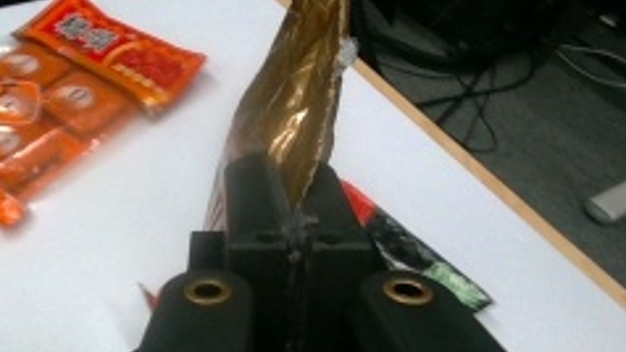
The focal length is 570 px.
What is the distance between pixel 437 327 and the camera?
0.226 feet

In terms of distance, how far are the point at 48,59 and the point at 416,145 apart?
1.159 ft

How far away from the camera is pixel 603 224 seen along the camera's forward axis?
150.6 centimetres

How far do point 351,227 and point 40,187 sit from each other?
39.8 cm

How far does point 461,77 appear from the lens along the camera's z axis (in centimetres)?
181.4

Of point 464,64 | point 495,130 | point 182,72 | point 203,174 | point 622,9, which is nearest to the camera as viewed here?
point 203,174

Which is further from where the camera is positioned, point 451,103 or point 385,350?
point 451,103

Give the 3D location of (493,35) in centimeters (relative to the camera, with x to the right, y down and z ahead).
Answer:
(50.4, -40.3, 174.2)

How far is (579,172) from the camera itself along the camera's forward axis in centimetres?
162.7

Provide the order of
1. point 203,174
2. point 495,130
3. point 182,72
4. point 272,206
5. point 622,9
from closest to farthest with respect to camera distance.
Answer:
point 272,206, point 203,174, point 182,72, point 495,130, point 622,9

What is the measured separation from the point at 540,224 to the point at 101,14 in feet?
1.540

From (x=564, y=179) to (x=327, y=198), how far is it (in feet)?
5.331

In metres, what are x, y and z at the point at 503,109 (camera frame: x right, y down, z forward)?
(0.536, -0.193, 1.754)

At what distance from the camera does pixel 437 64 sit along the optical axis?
1794mm

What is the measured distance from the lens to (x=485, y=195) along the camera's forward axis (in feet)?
1.731

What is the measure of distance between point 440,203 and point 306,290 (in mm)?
442

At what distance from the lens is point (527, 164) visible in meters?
1.606

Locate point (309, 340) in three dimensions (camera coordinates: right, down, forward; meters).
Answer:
(-0.001, 0.023, 0.081)

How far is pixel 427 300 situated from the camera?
74 mm

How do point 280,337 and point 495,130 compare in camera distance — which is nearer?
point 280,337

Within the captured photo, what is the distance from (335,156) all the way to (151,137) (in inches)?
6.46

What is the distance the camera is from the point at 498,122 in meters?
1.705

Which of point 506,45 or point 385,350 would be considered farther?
point 506,45
